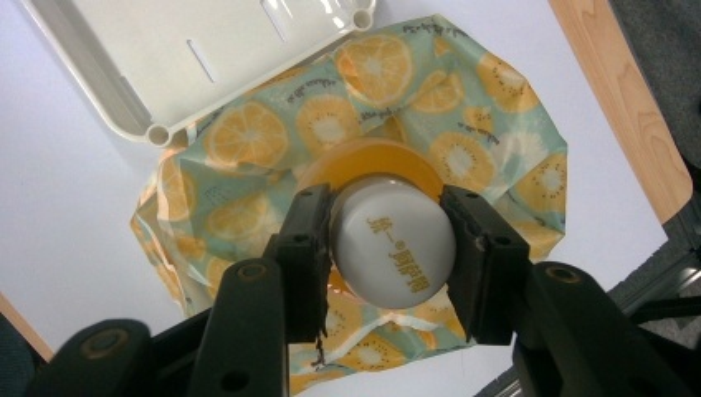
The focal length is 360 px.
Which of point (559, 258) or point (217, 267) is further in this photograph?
point (559, 258)

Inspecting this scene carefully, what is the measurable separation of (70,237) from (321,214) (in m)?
0.270

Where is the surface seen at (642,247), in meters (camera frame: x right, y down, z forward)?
(0.289, 0.049, 0.353)

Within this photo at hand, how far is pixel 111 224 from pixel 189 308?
0.295 ft

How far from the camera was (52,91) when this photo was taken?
25.6 cm

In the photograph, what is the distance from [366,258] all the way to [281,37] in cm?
24.5

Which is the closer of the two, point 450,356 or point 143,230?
point 143,230

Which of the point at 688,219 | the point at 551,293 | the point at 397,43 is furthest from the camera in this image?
the point at 688,219

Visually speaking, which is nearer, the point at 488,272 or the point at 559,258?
the point at 488,272

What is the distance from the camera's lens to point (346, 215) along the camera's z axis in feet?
0.284

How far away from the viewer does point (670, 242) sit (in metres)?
1.109

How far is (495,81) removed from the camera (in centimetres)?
23.5

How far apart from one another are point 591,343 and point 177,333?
6.9cm

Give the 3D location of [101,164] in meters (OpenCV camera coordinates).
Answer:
(-0.186, -0.025, 0.267)

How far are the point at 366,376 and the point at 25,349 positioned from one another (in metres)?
0.266

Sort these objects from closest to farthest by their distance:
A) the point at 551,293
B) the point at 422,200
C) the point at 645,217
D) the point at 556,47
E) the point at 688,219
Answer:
the point at 551,293
the point at 422,200
the point at 556,47
the point at 645,217
the point at 688,219

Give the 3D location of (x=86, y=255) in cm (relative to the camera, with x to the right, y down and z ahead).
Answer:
(-20.0, 4.4, 27.1)

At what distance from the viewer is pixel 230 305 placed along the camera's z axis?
6.1 centimetres

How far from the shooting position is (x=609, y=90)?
35.8 centimetres

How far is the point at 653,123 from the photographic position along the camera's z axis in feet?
1.217

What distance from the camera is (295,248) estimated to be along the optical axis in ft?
0.246

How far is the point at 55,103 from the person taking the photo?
257 mm

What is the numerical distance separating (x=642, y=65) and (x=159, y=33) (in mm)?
1273
